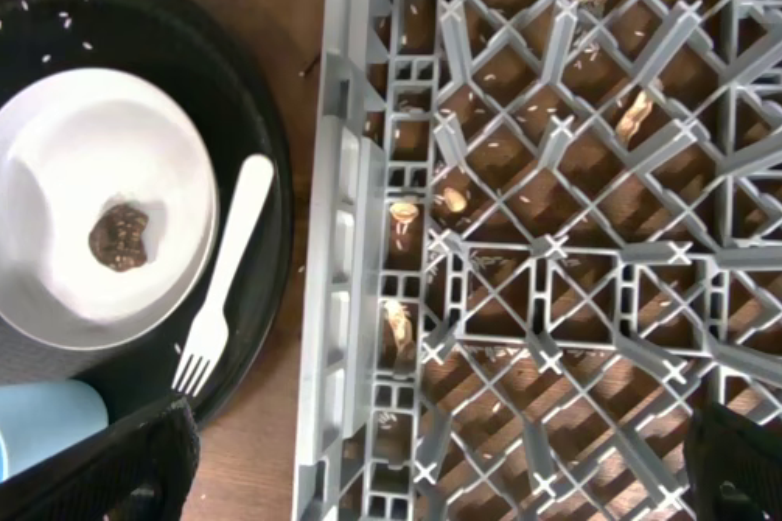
**For this photo, is the round black tray or the light blue cup closer to the camera?
Options: the light blue cup | the round black tray**
the light blue cup

**How far away from the viewer does the white fork sit?
Options: 493 mm | 219 mm | 329 mm**
329 mm

**How wide is the brown food scrap near (115, 235) from the gripper's point of view?
Options: 33 mm | 9 mm | 5 mm | 18 mm**
33 mm

